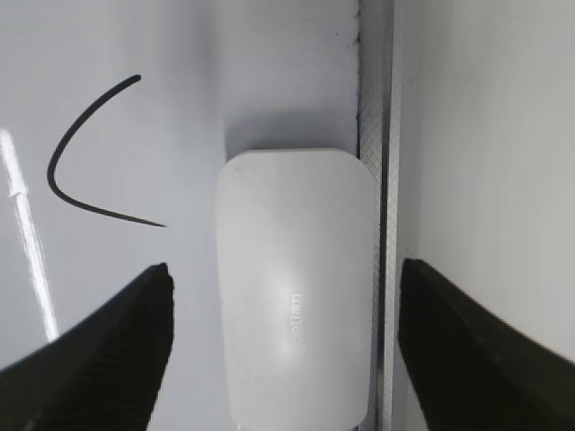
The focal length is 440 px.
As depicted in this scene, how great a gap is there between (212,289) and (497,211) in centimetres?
14.3

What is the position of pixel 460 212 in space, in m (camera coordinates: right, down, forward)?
(0.081, 0.006, 0.211)

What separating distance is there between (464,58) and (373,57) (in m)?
0.04

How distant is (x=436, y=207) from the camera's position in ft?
0.69

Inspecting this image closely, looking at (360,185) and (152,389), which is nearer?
(152,389)

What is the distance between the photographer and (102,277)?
219 mm

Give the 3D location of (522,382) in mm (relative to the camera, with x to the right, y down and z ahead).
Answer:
(36, 28, 68)

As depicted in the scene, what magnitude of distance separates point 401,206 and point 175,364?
143mm

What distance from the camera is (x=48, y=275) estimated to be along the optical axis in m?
0.22

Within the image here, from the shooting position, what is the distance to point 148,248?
21.4 centimetres

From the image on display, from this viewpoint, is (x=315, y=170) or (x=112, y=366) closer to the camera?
(x=112, y=366)

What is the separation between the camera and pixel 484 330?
0.08 meters

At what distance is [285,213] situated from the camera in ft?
0.56

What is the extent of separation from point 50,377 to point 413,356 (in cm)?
8.0

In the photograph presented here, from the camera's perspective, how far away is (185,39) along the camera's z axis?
0.18m

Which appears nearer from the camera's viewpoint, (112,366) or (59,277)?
(112,366)

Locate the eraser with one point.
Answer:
(296, 287)

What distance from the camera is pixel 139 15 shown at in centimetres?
18.1
